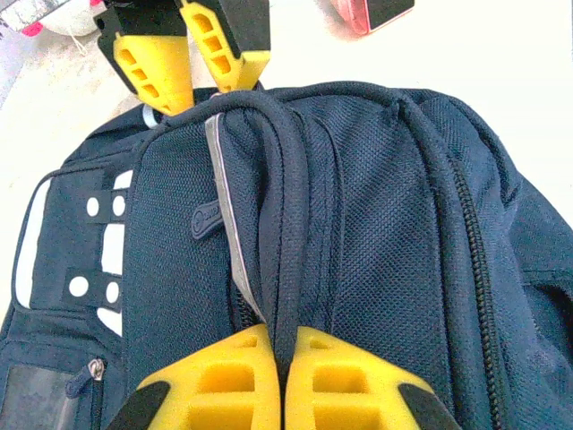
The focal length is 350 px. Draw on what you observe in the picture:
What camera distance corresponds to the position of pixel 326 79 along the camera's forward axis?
33.5 centimetres

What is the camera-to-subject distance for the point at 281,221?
0.082m

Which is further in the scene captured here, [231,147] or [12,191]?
[12,191]

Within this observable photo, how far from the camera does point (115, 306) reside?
0.762 feet

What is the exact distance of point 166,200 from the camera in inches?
5.65

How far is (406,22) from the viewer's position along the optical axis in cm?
32.5

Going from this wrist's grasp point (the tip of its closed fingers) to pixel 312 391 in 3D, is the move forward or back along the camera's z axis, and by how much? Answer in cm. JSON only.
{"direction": "back", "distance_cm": 3.2}

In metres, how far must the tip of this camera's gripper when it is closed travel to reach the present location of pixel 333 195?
0.044

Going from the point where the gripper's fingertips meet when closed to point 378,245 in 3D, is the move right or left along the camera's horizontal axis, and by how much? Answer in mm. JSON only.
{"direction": "right", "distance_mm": 26}

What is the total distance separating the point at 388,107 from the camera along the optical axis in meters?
0.115

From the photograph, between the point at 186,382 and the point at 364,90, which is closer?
the point at 186,382

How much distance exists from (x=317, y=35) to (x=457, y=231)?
0.328 metres

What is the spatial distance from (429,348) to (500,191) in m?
0.057

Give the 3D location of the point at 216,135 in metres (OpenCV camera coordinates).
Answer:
(-0.020, -0.026, 0.111)

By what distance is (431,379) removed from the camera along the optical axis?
8.4 cm

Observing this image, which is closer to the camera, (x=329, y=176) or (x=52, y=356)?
(x=329, y=176)

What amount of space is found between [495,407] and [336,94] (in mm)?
106

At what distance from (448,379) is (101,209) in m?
0.240

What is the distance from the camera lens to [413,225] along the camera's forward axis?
9.6cm

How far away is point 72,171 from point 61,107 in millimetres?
269

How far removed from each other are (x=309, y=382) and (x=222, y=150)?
0.230 ft

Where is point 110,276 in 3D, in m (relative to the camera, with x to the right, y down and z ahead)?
(-0.116, 0.040, 0.239)

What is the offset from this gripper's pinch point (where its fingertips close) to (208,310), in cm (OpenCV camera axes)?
(-2.6, -0.2, 2.8)

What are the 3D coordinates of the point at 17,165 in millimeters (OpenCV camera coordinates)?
(-352, -70, 465)

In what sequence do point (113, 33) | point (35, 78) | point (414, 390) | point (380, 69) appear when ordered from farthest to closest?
point (35, 78)
point (380, 69)
point (113, 33)
point (414, 390)

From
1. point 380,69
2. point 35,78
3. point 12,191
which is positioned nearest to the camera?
point 380,69

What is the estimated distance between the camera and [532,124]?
0.836ft
